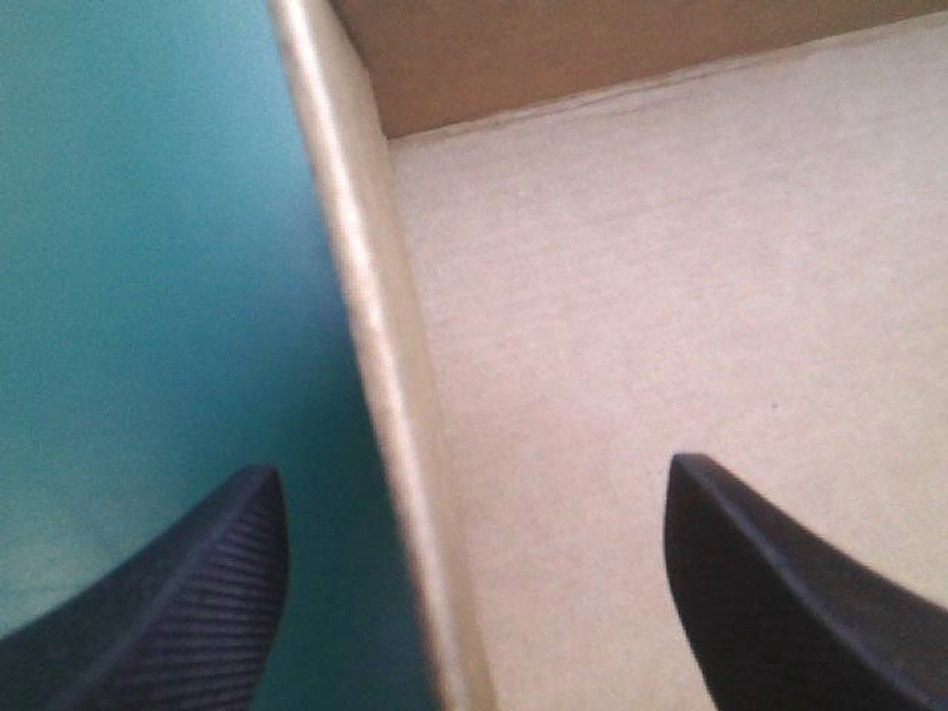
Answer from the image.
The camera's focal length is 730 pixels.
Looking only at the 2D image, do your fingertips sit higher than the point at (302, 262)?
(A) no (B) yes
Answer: A
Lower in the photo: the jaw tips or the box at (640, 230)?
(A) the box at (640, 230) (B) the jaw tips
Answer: B
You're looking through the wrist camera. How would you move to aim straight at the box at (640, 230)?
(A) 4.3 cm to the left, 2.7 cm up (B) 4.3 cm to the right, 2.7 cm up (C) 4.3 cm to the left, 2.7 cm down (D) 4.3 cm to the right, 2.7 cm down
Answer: B
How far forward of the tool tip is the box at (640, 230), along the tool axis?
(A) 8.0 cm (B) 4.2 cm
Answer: A
